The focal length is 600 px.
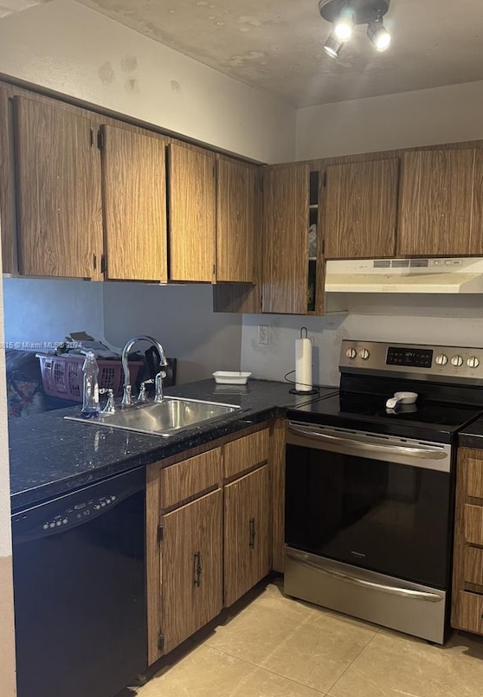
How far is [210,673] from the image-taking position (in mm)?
2290

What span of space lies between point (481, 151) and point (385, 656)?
2152 mm

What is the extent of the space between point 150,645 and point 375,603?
38.9 inches

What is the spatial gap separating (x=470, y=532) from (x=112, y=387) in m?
2.08

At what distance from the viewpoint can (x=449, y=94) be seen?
117 inches

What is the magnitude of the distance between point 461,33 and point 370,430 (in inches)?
64.0

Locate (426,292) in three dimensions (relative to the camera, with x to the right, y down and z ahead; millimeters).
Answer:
(837, -255, 2697)

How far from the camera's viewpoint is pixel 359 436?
8.35 feet

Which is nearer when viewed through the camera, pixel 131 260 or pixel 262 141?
pixel 131 260

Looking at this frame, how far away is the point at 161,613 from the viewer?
2210mm

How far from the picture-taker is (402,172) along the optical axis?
276cm

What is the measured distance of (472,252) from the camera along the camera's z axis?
8.61ft

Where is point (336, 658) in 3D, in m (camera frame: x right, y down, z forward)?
(0.38, 1.24, 2.40)

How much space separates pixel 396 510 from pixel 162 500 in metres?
0.98

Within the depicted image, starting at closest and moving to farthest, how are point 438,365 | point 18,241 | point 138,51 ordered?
point 18,241
point 138,51
point 438,365

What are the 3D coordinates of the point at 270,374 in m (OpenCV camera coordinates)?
(0.17, 0.15, 3.51)

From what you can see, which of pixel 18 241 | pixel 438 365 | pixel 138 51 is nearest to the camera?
pixel 18 241

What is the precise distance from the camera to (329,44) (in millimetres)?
2015

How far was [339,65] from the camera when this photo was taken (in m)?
2.71

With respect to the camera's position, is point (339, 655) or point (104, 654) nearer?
point (104, 654)

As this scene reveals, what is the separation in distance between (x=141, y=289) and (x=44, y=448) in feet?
6.33

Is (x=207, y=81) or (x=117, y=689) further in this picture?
(x=207, y=81)

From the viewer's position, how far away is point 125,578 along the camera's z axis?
2.03 meters
